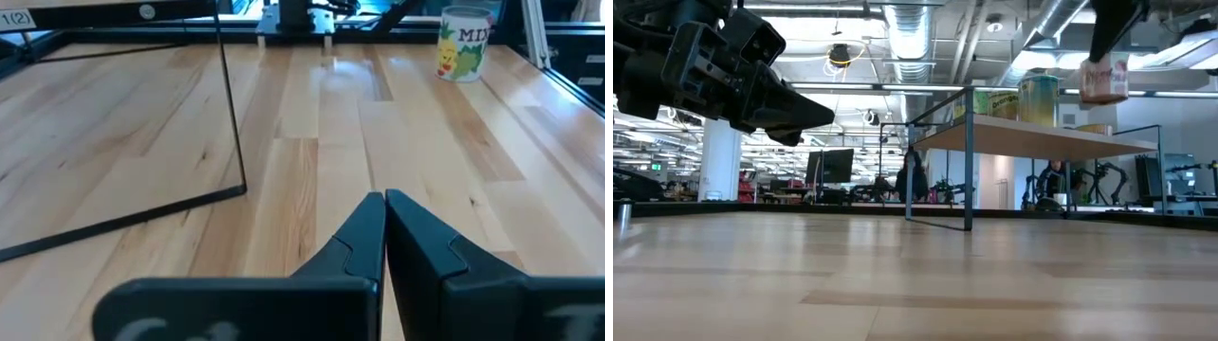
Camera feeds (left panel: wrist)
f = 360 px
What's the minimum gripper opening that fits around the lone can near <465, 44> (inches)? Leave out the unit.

2.4

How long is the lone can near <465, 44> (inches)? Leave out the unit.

3.9

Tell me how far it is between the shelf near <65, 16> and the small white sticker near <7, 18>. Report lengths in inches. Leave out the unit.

0.9

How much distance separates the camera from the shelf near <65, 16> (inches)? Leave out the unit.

7.1

